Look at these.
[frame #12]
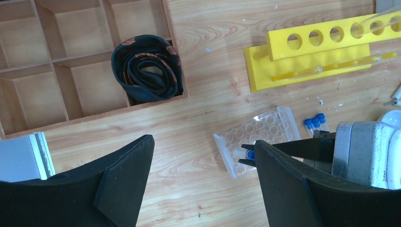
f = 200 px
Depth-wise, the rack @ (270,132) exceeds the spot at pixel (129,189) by 25.8 centimeters.
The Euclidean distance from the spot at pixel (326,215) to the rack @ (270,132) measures 31.2 centimeters.
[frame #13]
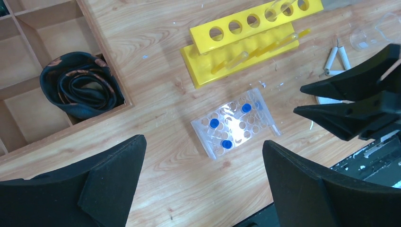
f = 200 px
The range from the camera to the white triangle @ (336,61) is 45.0 centimeters.
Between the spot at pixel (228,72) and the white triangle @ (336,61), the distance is 26.3 centimeters.
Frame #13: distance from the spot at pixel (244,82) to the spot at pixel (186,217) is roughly 27.6 centimeters
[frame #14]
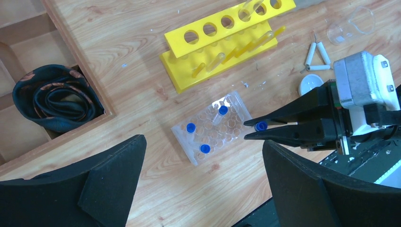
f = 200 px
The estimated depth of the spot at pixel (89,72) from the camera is 31.2 centimeters.
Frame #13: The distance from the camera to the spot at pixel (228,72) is 37.9 centimeters.
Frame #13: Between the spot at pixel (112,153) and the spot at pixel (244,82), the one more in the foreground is the spot at pixel (112,153).
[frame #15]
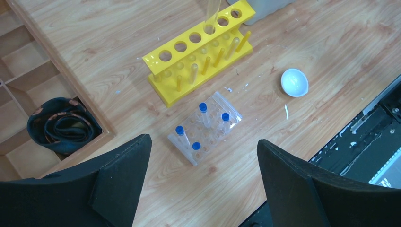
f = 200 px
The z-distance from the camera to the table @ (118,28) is 44.0 centimeters.
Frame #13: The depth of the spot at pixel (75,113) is 27.9 centimeters.
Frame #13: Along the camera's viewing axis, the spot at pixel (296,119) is 42.4 centimeters out.
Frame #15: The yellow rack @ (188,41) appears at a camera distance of 35.5 centimeters.
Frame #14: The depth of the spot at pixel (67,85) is 27.3 centimeters.
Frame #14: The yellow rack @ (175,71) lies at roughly 36.3 centimeters from the camera.
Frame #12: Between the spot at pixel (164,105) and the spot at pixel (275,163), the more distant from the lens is the spot at pixel (164,105).
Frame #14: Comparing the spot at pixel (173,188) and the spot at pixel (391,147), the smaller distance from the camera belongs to the spot at pixel (173,188).
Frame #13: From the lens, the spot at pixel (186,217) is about 37.1 centimeters away.
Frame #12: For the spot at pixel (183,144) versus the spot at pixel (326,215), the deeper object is the spot at pixel (183,144).
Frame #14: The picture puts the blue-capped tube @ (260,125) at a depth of 28.2 centimeters.
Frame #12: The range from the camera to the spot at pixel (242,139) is 36.1 centimeters.
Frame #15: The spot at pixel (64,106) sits 33.2 centimeters from the camera.
